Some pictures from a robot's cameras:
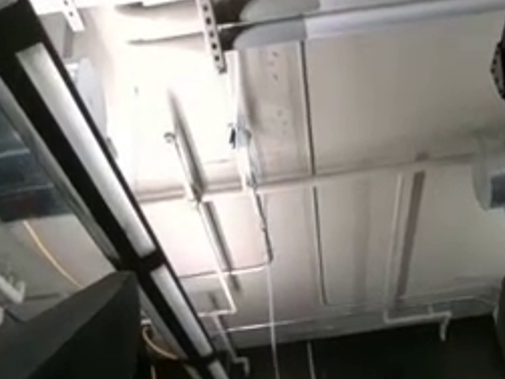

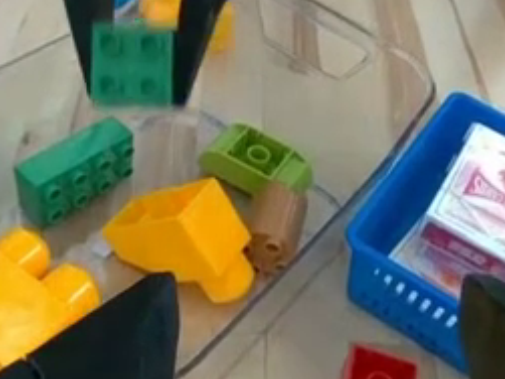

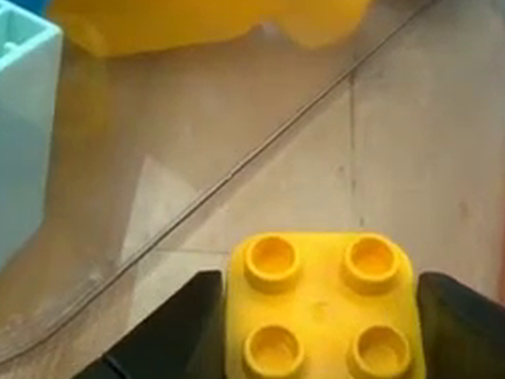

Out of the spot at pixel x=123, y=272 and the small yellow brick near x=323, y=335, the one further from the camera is the spot at pixel x=123, y=272.
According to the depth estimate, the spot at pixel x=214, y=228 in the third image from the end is 3.5 meters from the camera.
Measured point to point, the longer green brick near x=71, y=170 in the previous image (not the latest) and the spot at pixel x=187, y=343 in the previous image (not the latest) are 0.1 meters apart.
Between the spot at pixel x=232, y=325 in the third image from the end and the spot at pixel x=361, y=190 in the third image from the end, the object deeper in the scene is the spot at pixel x=232, y=325 in the third image from the end.
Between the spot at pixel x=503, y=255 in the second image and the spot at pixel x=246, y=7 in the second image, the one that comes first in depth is the spot at pixel x=503, y=255 in the second image.
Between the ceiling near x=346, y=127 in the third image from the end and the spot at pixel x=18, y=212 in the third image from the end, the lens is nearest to the spot at pixel x=18, y=212 in the third image from the end.
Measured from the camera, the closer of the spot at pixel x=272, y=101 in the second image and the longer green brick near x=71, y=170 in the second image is the longer green brick near x=71, y=170 in the second image.
